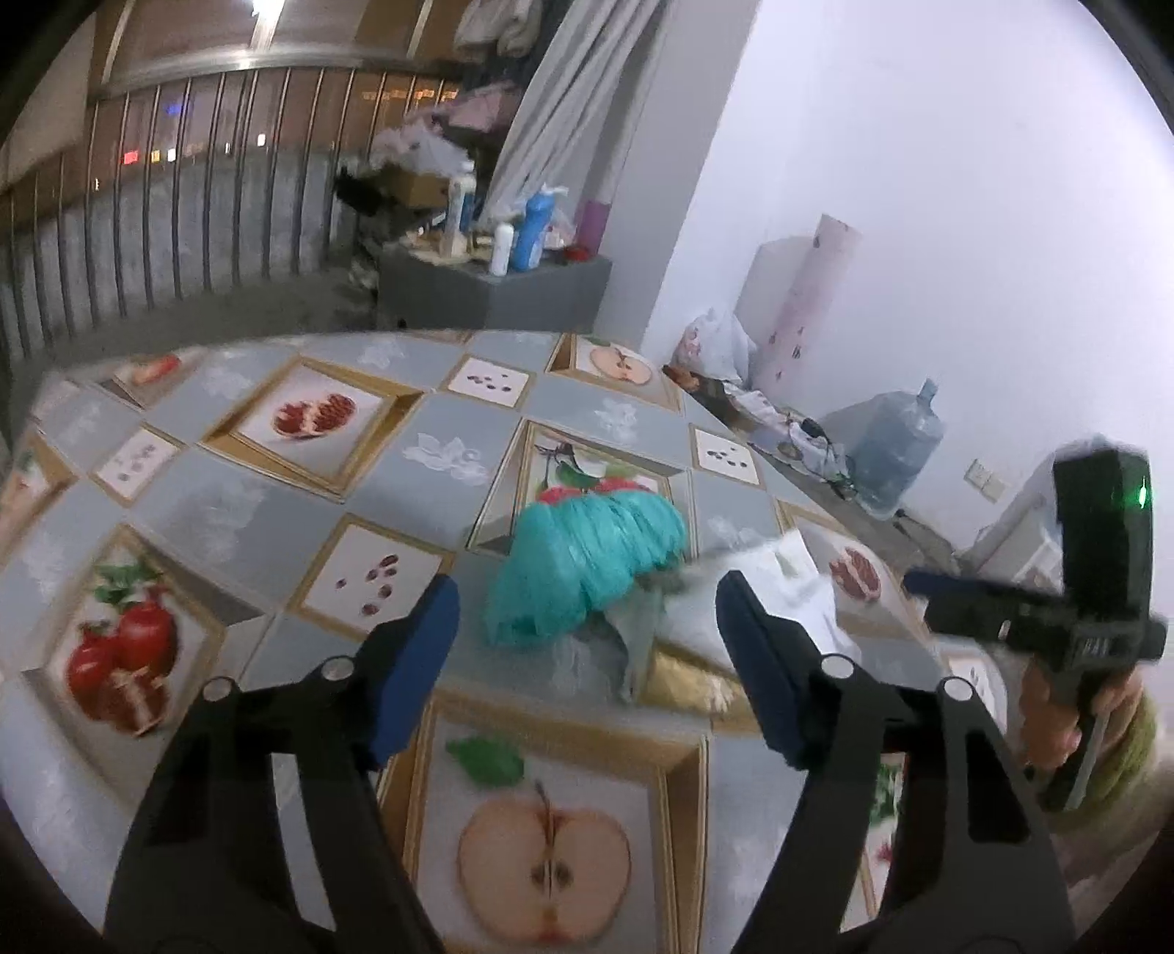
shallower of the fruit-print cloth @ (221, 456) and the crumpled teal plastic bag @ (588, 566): crumpled teal plastic bag
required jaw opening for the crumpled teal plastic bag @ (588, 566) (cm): 5.2
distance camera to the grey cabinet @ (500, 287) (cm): 82.4
